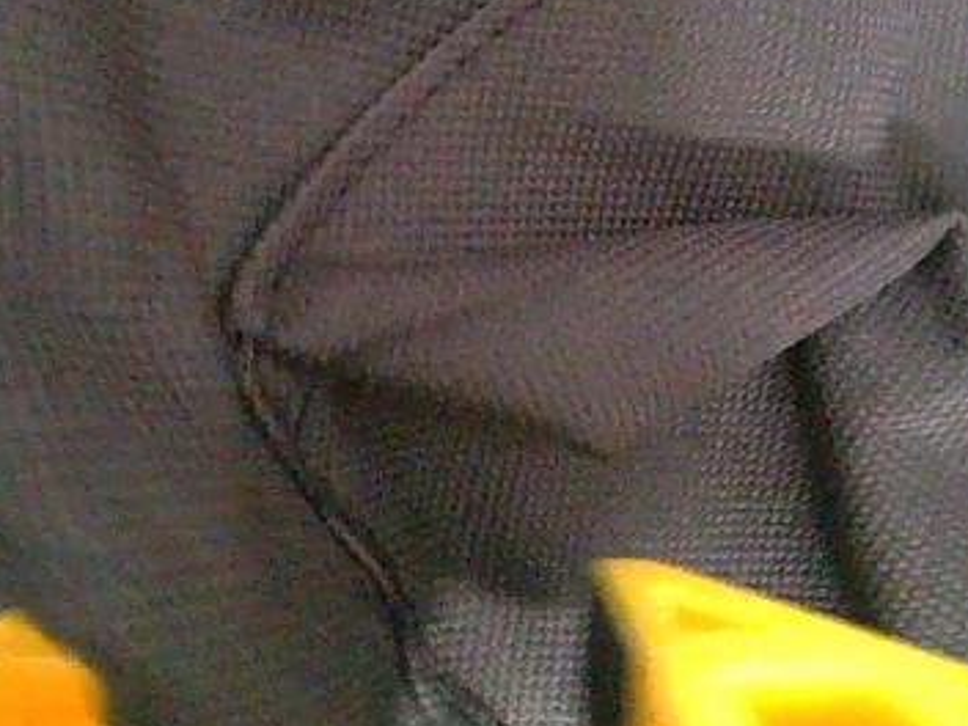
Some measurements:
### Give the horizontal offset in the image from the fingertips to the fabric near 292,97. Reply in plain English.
Probably 0.013 m to the left.

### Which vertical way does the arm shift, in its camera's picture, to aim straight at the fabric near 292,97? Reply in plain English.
Up, as the camera sees it.

